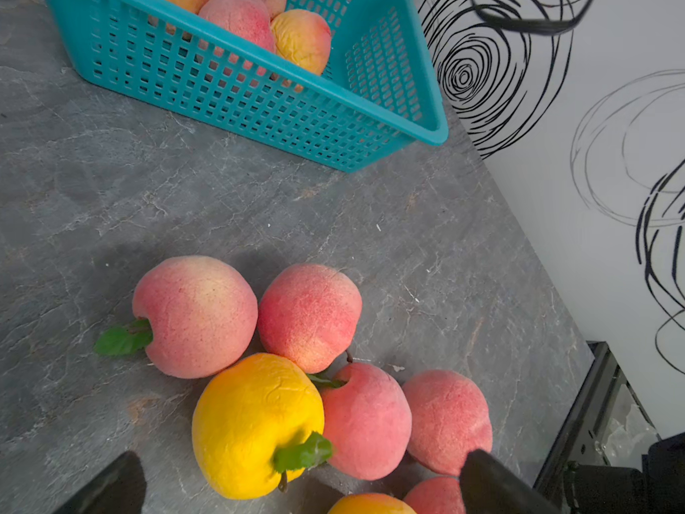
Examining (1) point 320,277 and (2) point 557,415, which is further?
(2) point 557,415

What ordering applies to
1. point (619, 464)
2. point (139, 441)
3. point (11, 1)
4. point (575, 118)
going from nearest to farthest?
point (139, 441), point (11, 1), point (619, 464), point (575, 118)

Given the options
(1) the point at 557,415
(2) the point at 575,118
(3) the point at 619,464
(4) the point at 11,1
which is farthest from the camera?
(2) the point at 575,118

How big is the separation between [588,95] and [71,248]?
71.2 cm

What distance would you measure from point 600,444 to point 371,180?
1.517ft

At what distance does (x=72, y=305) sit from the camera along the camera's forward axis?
194 millimetres

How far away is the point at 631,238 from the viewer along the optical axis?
1.936 ft

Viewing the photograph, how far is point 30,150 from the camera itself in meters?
0.21

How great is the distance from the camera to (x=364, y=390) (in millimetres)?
230

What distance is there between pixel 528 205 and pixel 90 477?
726 millimetres

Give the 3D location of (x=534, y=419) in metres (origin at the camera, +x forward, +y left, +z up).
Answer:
(0.445, -0.239, -0.193)

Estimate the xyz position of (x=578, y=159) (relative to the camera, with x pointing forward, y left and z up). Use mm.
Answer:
(610, -380, 147)

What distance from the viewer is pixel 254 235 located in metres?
0.30

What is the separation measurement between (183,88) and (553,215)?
633mm

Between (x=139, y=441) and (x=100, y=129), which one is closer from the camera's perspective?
(x=139, y=441)

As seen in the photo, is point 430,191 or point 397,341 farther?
point 430,191

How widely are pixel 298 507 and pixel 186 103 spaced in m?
0.31

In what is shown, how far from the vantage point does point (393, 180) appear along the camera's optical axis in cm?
45.9

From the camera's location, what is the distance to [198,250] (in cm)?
25.9

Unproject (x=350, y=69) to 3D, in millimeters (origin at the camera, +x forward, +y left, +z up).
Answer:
(456, -7, 229)

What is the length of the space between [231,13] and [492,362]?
1.470 feet

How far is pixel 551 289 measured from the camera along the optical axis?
614mm

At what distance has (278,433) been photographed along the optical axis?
0.575 feet
